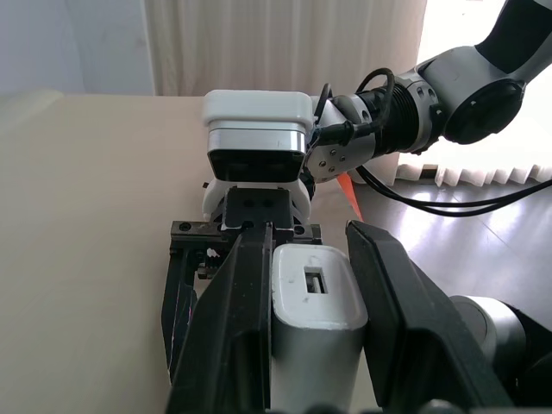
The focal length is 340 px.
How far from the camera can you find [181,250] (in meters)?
0.173

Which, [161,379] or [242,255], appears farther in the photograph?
[161,379]

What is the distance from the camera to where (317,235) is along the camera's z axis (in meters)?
0.183

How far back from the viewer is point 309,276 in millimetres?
88

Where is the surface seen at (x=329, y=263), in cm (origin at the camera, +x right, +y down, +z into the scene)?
(1.4, 1.5, 9.0)

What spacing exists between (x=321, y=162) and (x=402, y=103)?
3.26 inches

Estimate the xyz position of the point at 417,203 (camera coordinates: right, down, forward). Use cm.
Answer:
(13.5, -0.4, 32.4)

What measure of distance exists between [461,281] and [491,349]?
0.960 m

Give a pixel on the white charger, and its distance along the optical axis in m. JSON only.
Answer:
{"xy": [315, 319], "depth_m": 0.073}

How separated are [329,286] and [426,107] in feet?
0.797

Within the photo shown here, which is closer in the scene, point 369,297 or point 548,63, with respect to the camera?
point 369,297

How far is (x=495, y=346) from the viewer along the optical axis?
0.314 meters

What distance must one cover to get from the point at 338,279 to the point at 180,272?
0.102 metres

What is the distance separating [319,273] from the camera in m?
0.088

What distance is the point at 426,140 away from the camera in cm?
28.5

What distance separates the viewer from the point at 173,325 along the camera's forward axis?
5.80 inches

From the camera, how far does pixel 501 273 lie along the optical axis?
3.943 ft

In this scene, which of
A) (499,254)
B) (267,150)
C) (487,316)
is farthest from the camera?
(499,254)
